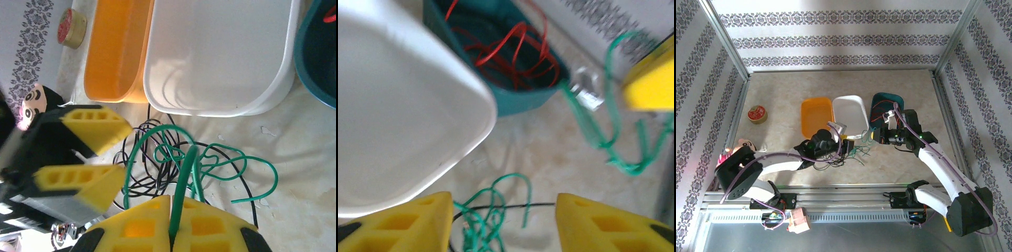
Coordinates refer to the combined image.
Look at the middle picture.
Relative to my fingertips, how far to the side is the teal tray located at <522, 102>?
[A] left 0.022 m
[B] right 0.022 m
B
Forward gap along the approach axis between gripper tips and the teal tray located at <522, 102>?
[A] 0.172 m
[B] 0.732 m
[C] 0.084 m
[D] 0.355 m
A
